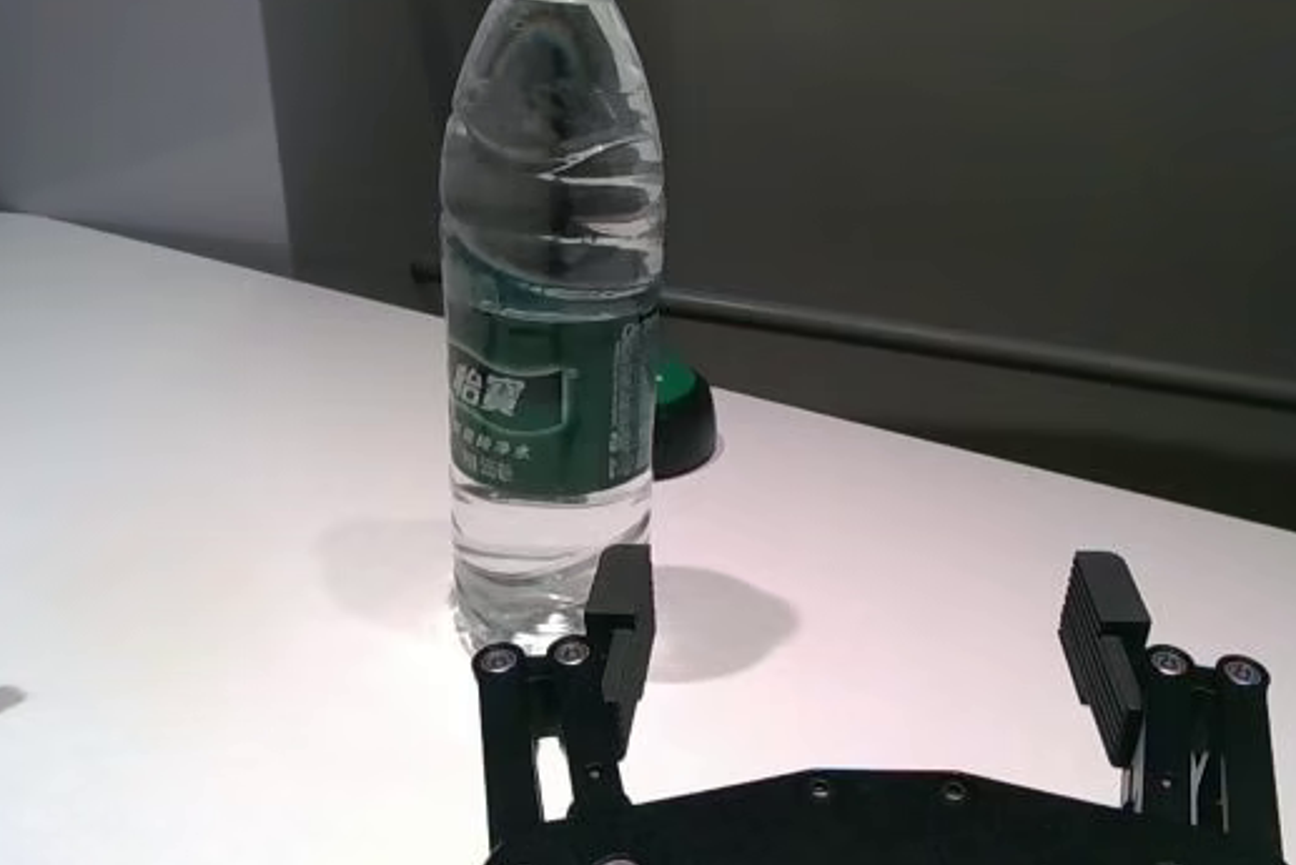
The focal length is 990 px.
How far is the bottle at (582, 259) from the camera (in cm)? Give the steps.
Actual span ≈ 5.9 cm
Endpoints: (442, 259), (660, 259)
Span in pixels = 660 − 442 = 218 px
Distance from the camera = focal length × actual span / span in pixels = 990 × 5.9 / 218 = 26.8 cm
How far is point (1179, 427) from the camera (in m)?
0.958
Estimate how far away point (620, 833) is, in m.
0.107
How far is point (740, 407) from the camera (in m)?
0.518
